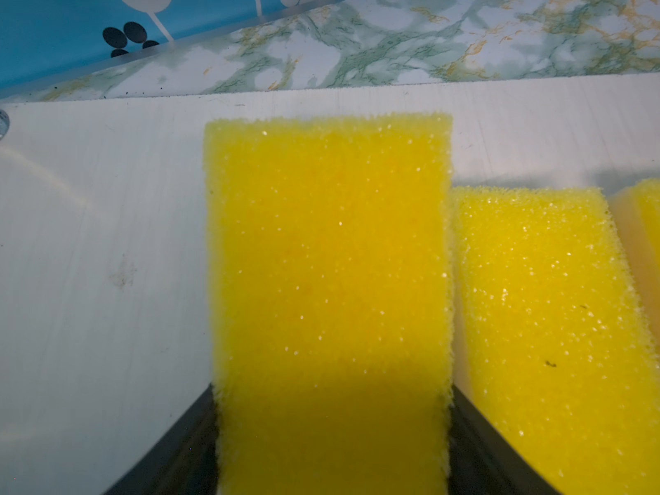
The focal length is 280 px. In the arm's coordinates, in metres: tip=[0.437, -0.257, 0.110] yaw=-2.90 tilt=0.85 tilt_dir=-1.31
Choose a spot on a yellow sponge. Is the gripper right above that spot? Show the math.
Yellow sponge: pixel (570, 387)
Where the gripper would land: (327, 389)
Offset right in the image ≈ 0.088 m
Offset up in the image ≈ -0.001 m
Image right, in the arm's axes = (cos(yaw), sin(yaw)) = (cos(-2.90), sin(-2.90)) = (-0.971, -0.239)
Image up, in the arm's axes = (-sin(yaw), cos(yaw)) = (0.239, -0.971)
Move = offset right * image right + offset up * image up = 0.088 * (-0.971, -0.239) + (-0.001) * (0.239, -0.971) = (-0.086, -0.020) m
Goal = tip + move = (0.437, -0.257) + (-0.086, -0.020) = (0.351, -0.277) m
Length of the move = sqrt((-0.086)^2 + (-0.020)^2) = 0.088 m
Lined up (within 0.02 m)? 0.088 >= 0.02, so no
